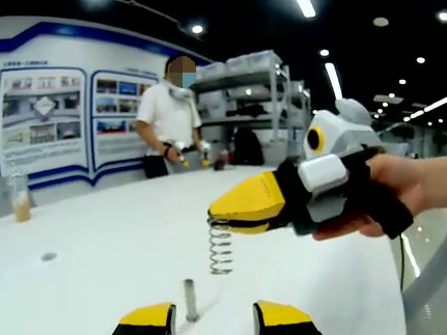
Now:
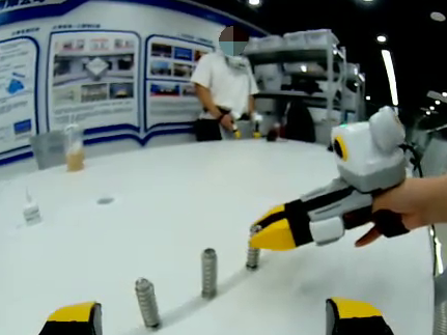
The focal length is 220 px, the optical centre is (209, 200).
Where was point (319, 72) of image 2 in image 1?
[264, 93]
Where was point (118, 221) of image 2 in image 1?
[61, 280]
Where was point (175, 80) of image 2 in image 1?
[121, 116]
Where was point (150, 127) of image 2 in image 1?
[99, 166]
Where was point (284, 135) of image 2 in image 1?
[233, 161]
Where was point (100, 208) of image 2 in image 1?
[45, 265]
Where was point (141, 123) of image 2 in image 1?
[90, 164]
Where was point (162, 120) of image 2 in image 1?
[110, 159]
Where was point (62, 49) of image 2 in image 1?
[11, 88]
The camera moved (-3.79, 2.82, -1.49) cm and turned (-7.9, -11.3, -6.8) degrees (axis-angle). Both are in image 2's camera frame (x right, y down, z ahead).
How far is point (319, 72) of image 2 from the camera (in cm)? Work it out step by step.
Match in image 1: (264, 93)
Lens distortion: too large to triangulate
Depth ≈ 295.2 cm
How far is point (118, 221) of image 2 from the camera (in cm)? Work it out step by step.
Match in image 1: (61, 280)
Lens distortion: too large to triangulate
Depth ≈ 37.0 cm
